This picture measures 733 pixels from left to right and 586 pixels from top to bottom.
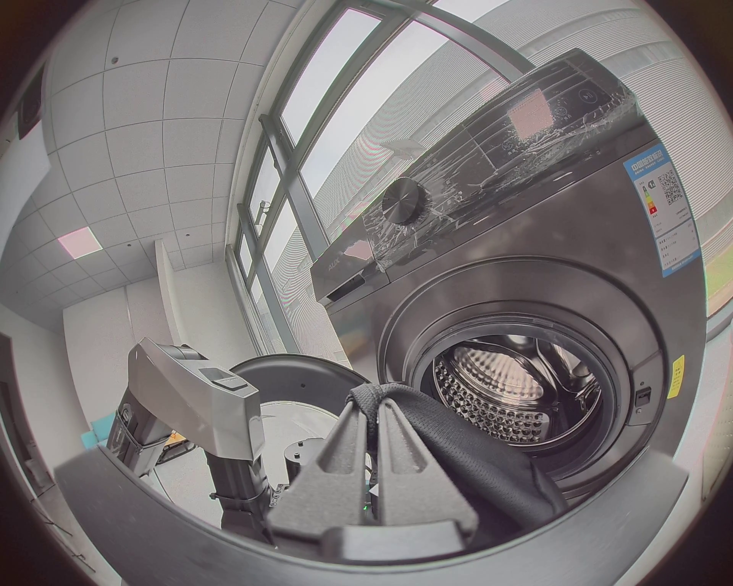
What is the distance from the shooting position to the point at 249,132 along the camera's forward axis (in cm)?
155.0

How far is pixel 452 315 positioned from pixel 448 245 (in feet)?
0.30

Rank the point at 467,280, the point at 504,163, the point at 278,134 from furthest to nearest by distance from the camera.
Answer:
1. the point at 278,134
2. the point at 467,280
3. the point at 504,163

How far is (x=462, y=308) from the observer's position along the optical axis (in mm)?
232

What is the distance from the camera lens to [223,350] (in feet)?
9.76

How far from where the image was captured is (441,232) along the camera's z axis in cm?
21.2

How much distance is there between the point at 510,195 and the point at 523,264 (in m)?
0.07

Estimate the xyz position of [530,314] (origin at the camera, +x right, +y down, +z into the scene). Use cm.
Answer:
(17.6, 2.4, 17.6)

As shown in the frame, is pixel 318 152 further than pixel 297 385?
Yes

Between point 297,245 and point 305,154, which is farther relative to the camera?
point 297,245

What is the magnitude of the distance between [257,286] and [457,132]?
3.40 meters

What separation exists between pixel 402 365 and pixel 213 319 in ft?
13.04

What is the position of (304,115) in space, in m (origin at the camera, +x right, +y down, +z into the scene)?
(-0.506, -1.449, 1.240)

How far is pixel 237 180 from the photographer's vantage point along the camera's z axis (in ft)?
6.92

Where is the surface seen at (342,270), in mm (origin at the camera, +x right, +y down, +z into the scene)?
(-44, -39, 350)

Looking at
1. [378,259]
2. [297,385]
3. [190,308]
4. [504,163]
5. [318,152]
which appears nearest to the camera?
[504,163]

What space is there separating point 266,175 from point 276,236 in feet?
2.39

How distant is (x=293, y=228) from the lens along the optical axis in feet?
5.90

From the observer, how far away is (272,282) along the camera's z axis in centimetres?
251.3

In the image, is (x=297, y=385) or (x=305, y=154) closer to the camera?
(x=297, y=385)

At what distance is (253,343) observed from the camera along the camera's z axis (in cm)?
327.7

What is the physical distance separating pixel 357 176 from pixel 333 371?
44.73 inches

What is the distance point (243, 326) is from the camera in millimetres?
3307
